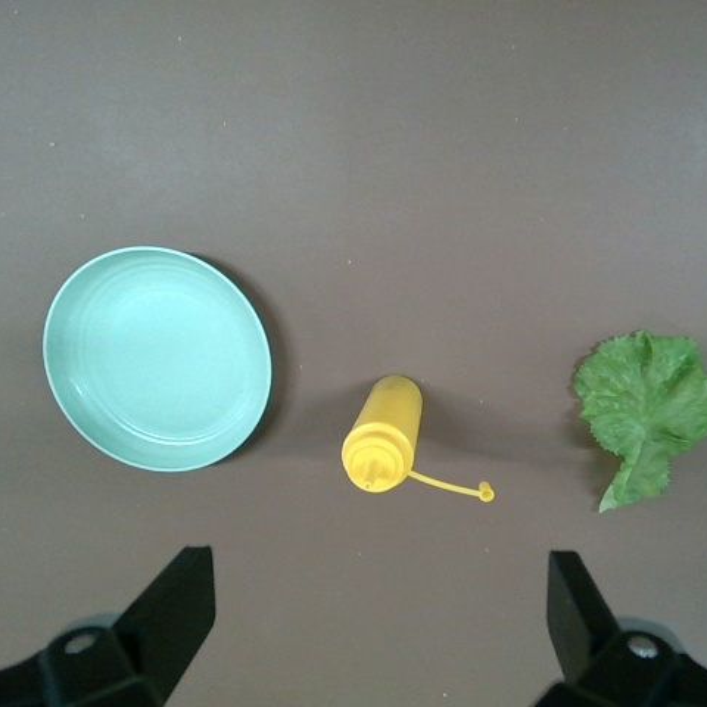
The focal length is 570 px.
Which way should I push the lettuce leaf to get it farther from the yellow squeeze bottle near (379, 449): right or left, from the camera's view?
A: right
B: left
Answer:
A
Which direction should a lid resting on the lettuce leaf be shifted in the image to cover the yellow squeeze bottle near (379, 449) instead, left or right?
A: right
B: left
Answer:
B
